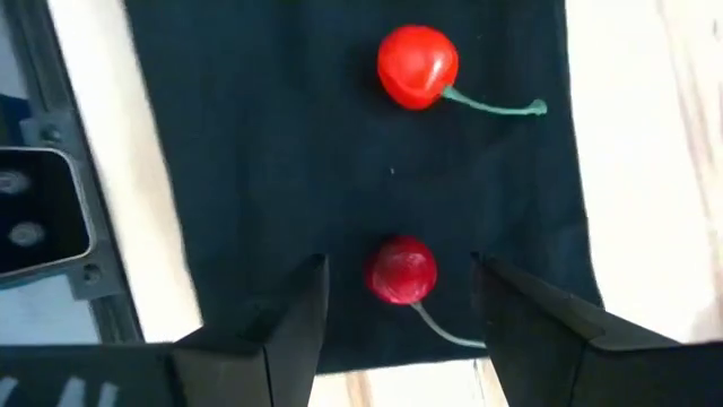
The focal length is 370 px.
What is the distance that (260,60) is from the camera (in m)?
0.123

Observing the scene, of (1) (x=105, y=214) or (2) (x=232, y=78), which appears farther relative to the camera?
(1) (x=105, y=214)

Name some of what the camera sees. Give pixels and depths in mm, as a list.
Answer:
- cloth (226,170): 133 mm

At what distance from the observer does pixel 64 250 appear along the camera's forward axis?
132 millimetres

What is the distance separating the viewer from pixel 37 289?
0.160 meters

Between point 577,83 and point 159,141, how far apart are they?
0.153 m

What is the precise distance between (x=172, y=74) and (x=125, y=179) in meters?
0.049

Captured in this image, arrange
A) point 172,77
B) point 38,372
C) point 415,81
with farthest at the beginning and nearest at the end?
point 172,77 → point 415,81 → point 38,372

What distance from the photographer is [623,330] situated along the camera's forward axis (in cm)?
6.1

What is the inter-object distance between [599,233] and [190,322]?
0.532ft

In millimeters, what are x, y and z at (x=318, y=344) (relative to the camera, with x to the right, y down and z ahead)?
(-13, 35, 92)

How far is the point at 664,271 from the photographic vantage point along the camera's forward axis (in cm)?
12.5

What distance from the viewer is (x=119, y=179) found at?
0.149 meters

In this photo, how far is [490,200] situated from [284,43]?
0.086 metres

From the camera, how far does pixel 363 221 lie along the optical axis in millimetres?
123

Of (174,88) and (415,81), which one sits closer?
(415,81)

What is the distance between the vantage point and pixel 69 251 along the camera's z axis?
0.133 m

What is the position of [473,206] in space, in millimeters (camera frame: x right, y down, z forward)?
(35, 1, 122)
